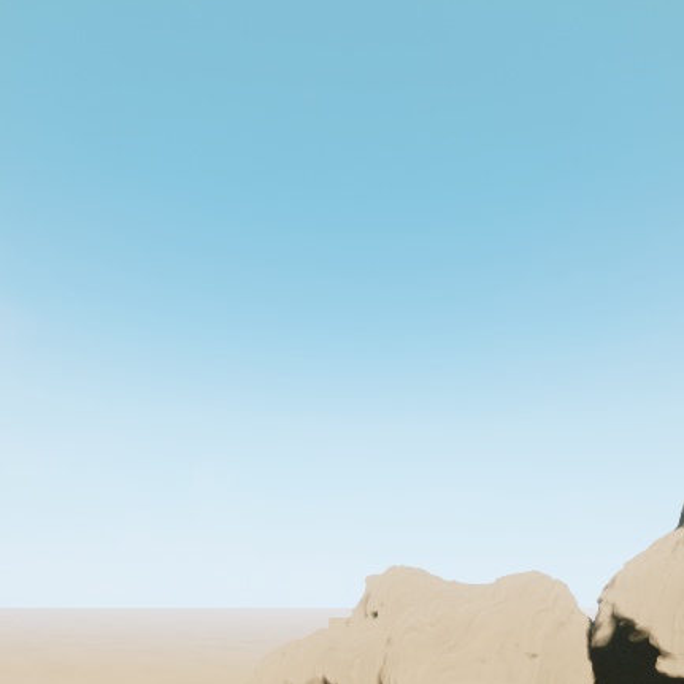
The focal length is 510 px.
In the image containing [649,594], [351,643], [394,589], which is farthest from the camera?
[394,589]

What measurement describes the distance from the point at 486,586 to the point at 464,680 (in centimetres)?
1615

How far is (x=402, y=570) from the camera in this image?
2742 inches

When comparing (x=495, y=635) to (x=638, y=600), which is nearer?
(x=638, y=600)

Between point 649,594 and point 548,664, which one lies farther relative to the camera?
point 548,664

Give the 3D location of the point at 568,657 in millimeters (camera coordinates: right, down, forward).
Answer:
(22342, 31004, 48709)

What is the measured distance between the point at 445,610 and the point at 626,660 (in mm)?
17231

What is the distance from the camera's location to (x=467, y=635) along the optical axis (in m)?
51.4

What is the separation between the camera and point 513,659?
50234 mm

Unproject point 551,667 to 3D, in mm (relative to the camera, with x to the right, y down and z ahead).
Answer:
(20479, 31695, 48374)

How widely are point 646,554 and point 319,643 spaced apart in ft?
121

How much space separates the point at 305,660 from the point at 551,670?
24.9 meters

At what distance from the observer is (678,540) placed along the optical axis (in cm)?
5078

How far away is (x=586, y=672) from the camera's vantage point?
48217 mm

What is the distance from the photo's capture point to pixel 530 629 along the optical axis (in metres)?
51.9

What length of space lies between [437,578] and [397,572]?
17.6ft

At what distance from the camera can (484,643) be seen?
50.5 meters

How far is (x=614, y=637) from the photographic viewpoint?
1853 inches

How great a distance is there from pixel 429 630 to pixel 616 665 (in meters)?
17.8

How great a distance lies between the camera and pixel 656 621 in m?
43.2

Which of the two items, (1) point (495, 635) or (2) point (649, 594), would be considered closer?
(2) point (649, 594)

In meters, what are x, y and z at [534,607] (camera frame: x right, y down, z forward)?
(20.88, 28.72, 53.91)

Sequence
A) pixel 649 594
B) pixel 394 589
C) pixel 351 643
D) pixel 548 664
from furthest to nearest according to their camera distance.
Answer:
pixel 394 589, pixel 351 643, pixel 548 664, pixel 649 594
